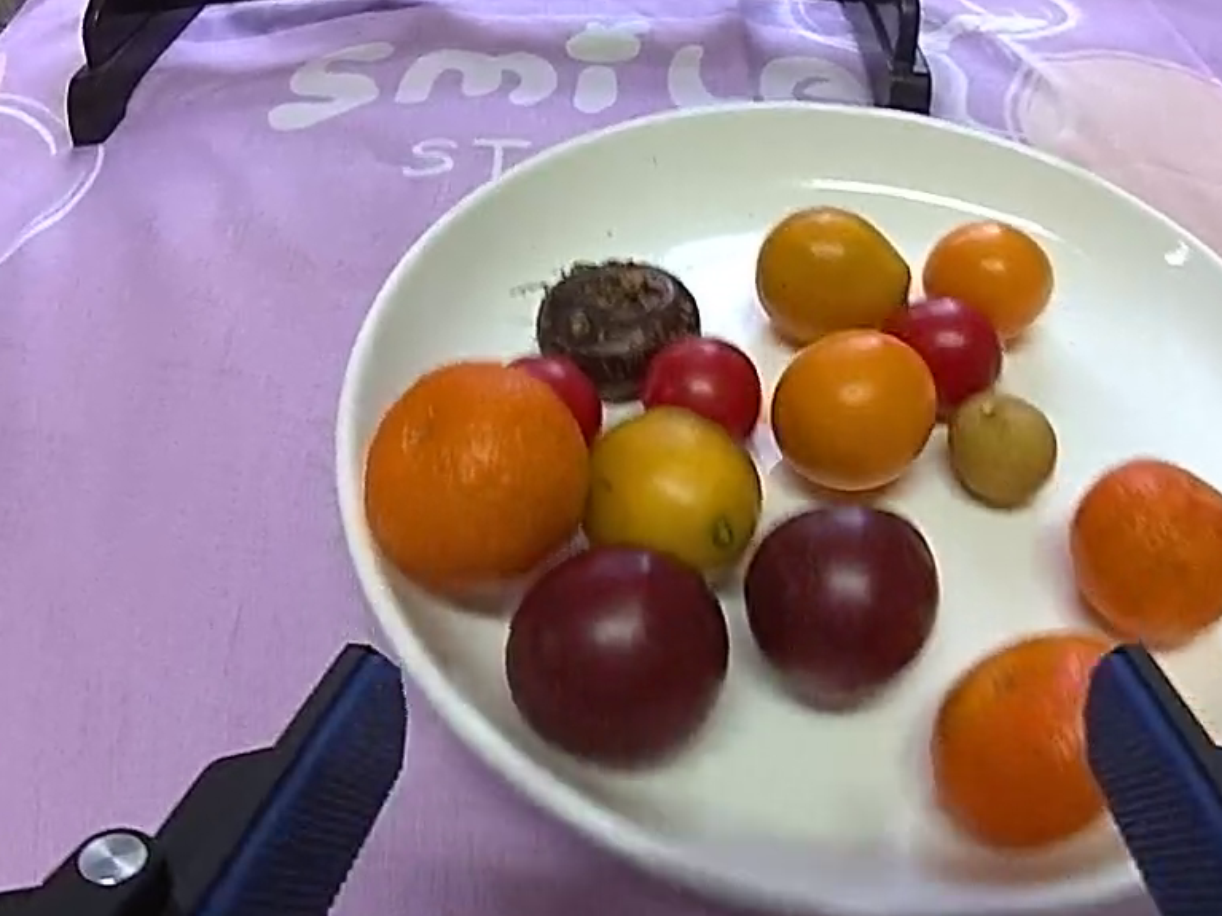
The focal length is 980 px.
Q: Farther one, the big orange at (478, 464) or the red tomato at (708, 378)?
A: The red tomato
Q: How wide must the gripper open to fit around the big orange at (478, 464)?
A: 0.04m
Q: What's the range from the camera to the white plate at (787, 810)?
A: 0.18m
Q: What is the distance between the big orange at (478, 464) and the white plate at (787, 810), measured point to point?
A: 0.09m
